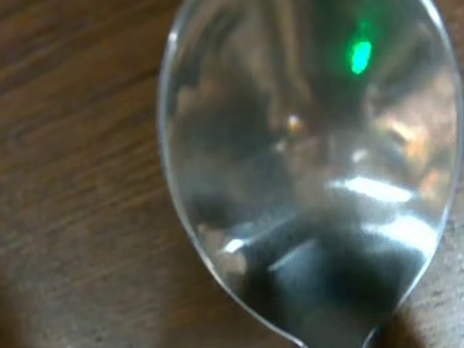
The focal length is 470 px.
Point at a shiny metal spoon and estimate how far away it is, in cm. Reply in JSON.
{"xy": [313, 103], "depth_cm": 7.1}
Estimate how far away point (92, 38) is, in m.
0.070
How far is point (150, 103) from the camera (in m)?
0.074
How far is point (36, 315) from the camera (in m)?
0.088
